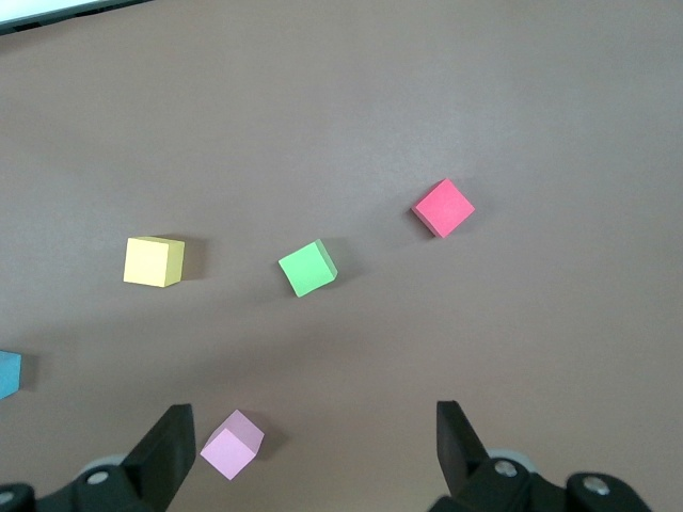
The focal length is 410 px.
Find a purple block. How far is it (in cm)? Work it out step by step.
Position in the image: (233, 445)
Edge pixels: (217, 429), (249, 461)
Span in the image = sqrt((249 - 217)^2 + (461 - 429)^2) = 45 px
Actual span ≈ 6.8 cm
Distance from the camera = focal length * actual span / span in the image = 410 * 6.8 / 45 = 62.0 cm
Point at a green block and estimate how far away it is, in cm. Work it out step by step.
Position in the image: (310, 269)
Edge pixels: (290, 279), (329, 257)
Span in the image = sqrt((329 - 290)^2 + (279 - 257)^2) = 45 px
Actual span ≈ 6.3 cm
Distance from the camera = focal length * actual span / span in the image = 410 * 6.3 / 45 = 57.4 cm
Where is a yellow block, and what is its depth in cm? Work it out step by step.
Position in the image: (153, 258)
Edge pixels: (151, 285), (156, 237)
Span in the image = sqrt((156 - 151)^2 + (285 - 237)^2) = 48 px
Actual span ≈ 7.1 cm
Distance from the camera = focal length * actual span / span in the image = 410 * 7.1 / 48 = 60.6 cm
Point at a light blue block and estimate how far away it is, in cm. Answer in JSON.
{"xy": [11, 362], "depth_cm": 64.5}
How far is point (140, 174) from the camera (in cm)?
63.3
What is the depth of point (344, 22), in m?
0.60
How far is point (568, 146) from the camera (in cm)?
60.5
